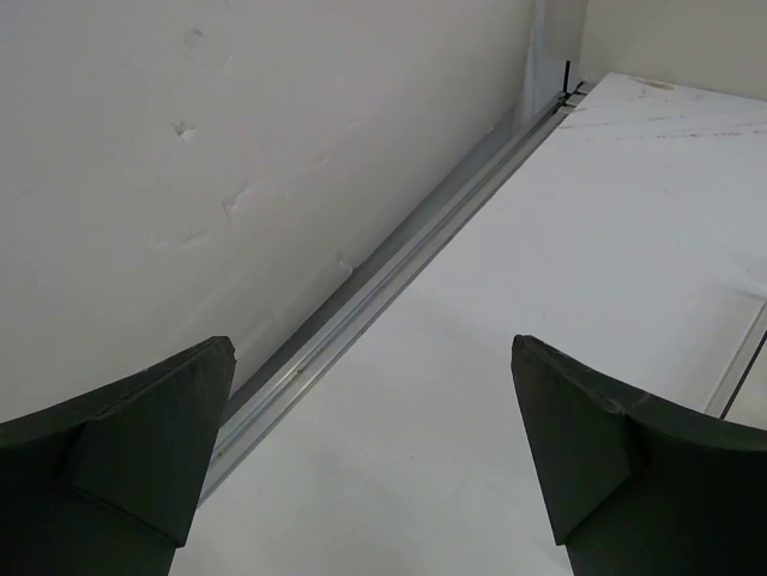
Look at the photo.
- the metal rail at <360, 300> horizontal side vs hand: left
